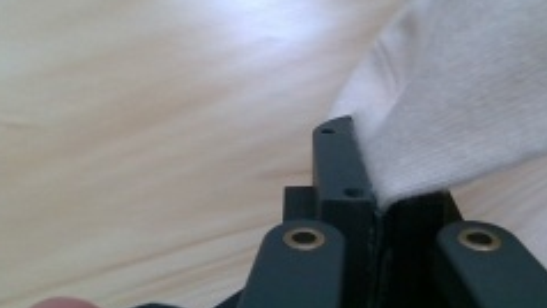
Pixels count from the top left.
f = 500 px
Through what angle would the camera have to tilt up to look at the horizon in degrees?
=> about 53 deg
